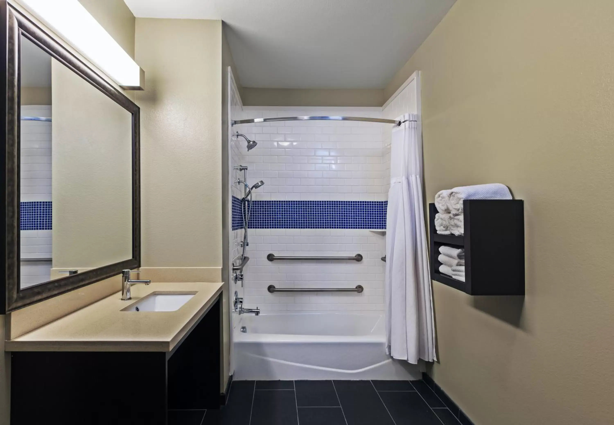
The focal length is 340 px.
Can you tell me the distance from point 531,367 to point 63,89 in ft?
7.66

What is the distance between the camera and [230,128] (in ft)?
8.07

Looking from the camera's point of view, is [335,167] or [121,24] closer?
[121,24]

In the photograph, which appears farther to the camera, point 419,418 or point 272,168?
point 272,168

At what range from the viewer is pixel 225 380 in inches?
90.0

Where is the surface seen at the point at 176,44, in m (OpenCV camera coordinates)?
(-0.85, -1.10, 2.20)

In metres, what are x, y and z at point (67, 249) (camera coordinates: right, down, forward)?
(-1.05, 0.16, 1.48)

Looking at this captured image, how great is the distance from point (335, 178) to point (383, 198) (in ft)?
1.75

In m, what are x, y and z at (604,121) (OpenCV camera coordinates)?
(0.97, -0.30, 1.11)

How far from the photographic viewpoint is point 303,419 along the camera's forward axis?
209 cm

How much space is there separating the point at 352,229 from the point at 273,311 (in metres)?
1.15

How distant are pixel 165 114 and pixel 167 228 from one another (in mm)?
738

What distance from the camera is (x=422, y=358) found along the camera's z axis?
7.98 feet

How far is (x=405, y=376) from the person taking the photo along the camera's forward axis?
2.58 metres

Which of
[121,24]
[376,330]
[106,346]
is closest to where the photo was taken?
[106,346]

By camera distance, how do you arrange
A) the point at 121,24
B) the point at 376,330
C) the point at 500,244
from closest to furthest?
the point at 500,244 < the point at 121,24 < the point at 376,330

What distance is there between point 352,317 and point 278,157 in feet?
5.82

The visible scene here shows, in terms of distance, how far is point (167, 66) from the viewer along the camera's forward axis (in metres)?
2.20

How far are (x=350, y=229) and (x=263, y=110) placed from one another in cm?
151

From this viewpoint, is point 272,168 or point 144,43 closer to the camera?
point 144,43

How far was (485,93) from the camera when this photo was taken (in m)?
1.75

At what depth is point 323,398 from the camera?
7.66 ft

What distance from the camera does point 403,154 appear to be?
8.36 ft
